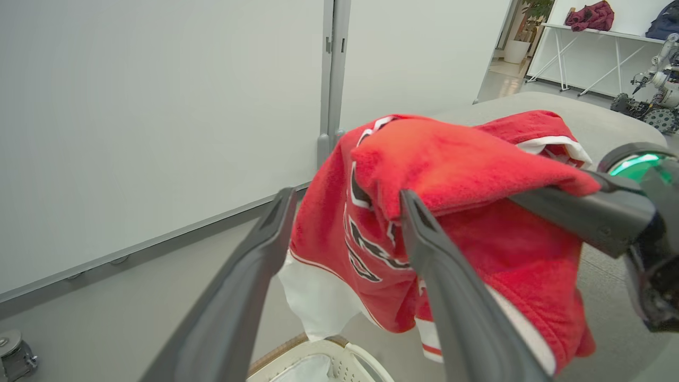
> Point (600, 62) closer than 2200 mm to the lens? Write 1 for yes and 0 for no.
0
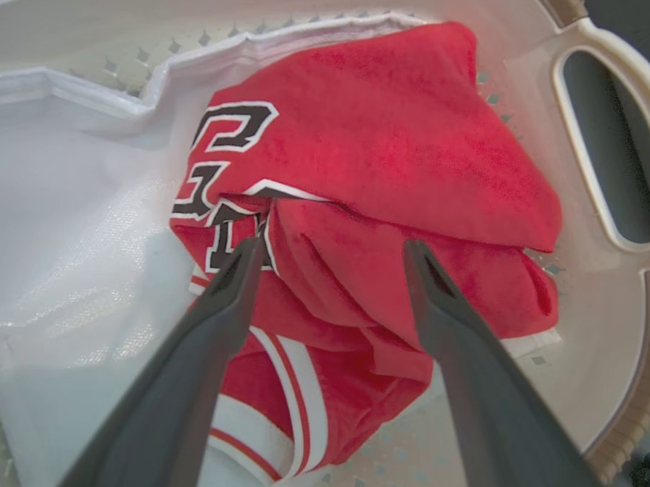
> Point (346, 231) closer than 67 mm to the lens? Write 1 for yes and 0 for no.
0
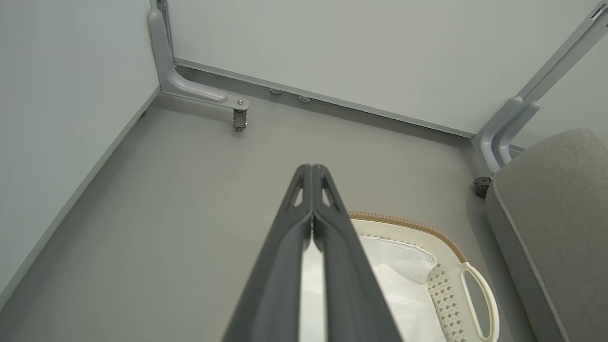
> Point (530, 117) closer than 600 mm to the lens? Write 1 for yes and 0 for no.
0
